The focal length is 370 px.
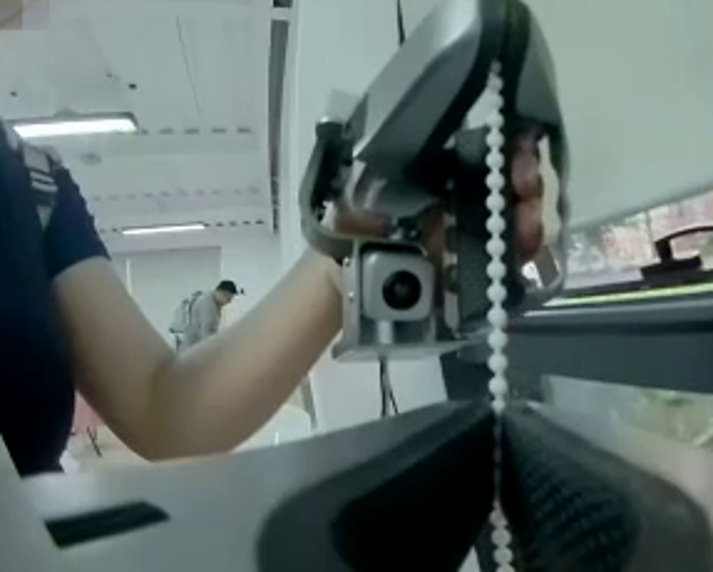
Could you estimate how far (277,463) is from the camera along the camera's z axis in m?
0.08

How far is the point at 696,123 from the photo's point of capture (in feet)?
0.61

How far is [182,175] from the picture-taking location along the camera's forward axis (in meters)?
4.13

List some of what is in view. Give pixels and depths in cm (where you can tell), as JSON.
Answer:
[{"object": "bead chain", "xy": [495, 327]}, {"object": "white blind", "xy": [676, 1], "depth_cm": 16.9}]

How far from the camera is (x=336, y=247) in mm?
187

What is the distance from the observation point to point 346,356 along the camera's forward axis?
0.20 meters

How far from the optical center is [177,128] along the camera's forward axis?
3201 mm

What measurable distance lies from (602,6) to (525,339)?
45.5 centimetres

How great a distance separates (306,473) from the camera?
0.259 ft

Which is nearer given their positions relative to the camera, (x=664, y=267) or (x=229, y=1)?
(x=664, y=267)

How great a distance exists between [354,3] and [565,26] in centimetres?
65.5

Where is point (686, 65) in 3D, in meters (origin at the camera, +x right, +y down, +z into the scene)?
(0.248, -0.173, 0.181)

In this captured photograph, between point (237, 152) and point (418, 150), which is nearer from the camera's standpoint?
point (418, 150)

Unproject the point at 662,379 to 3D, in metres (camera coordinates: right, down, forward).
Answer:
(0.295, 0.110, 0.294)

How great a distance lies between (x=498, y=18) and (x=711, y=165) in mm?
251

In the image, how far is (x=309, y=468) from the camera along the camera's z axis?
0.08 m

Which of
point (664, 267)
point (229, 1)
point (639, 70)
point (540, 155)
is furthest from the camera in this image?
point (229, 1)

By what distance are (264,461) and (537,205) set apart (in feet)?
0.38
